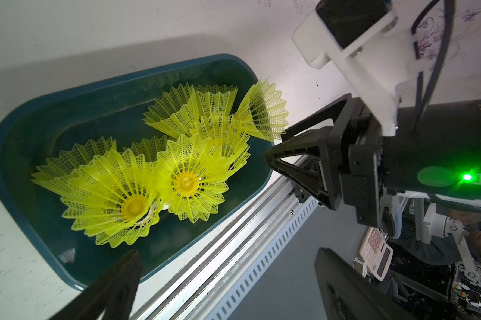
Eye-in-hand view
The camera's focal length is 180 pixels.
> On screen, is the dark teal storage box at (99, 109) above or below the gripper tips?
above
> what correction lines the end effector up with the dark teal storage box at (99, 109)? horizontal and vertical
13.3 centimeters left / 4.4 centimeters up
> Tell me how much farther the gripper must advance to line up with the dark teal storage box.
approximately 12.2 centimeters
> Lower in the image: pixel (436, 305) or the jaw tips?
pixel (436, 305)
